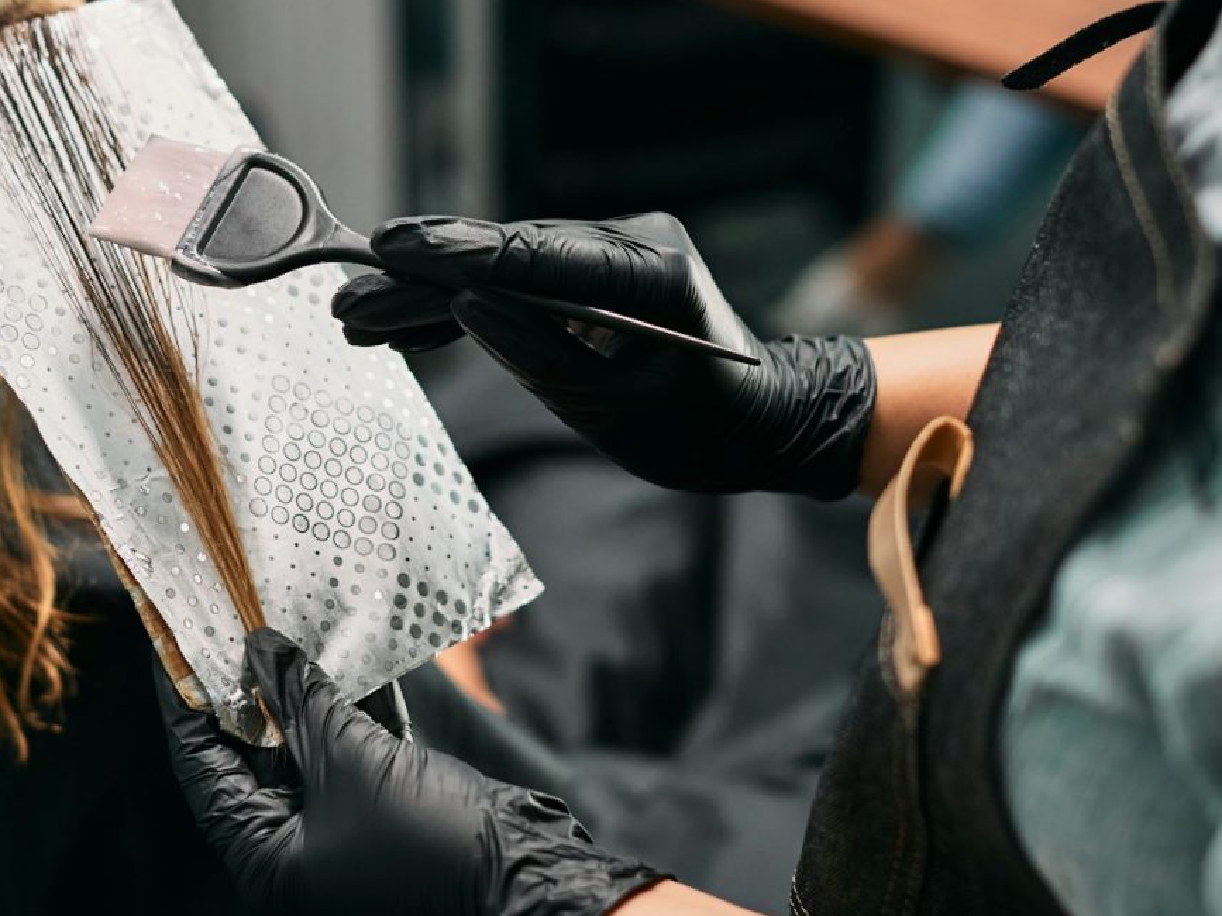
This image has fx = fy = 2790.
Check the length of the hair tinting brush.
=> 20.9 cm.
The brush handle — how long is it?
=> 14.4 cm.
What distance is the brush handle from the camera at?
=> 90.2 cm.
